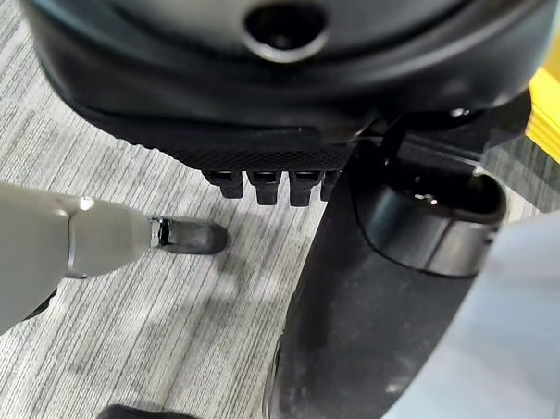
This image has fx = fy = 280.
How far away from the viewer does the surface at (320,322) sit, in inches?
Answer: That's 3.5 inches.
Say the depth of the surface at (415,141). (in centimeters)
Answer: It's about 6.6 centimeters away.
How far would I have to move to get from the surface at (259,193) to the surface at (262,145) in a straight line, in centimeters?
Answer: Looks like 11.3 centimeters.
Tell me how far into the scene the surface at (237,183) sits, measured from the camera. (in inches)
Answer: Its depth is about 6.1 inches.
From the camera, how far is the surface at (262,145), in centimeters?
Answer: Depth: 7.1 centimeters.
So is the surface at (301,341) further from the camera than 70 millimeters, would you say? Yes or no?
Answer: yes
